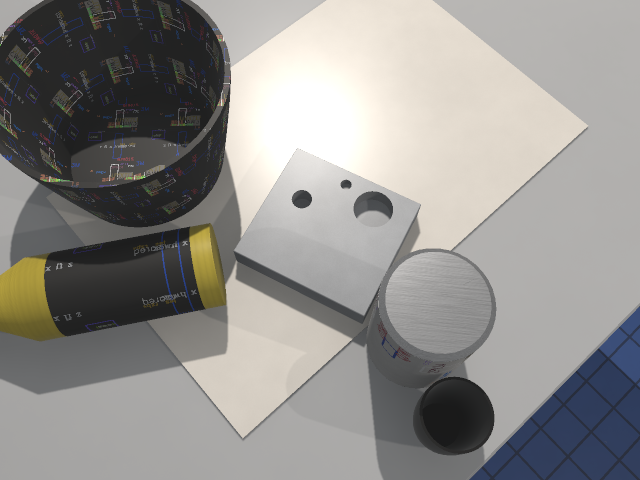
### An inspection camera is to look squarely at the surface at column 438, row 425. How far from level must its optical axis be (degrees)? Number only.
90

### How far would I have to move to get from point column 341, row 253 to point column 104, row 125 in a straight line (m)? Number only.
0.25

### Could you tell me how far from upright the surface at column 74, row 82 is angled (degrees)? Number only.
11

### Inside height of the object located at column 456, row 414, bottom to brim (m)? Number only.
0.07

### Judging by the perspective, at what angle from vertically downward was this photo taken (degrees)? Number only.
22

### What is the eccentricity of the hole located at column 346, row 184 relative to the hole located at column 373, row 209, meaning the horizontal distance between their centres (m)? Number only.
0.03

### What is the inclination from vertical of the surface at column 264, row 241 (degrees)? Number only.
90

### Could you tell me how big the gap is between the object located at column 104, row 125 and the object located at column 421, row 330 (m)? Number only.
0.15

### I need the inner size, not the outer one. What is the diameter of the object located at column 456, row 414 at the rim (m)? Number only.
0.04

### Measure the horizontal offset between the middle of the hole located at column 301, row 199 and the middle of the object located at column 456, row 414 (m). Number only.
0.20

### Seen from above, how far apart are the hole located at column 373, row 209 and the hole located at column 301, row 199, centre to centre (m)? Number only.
0.06

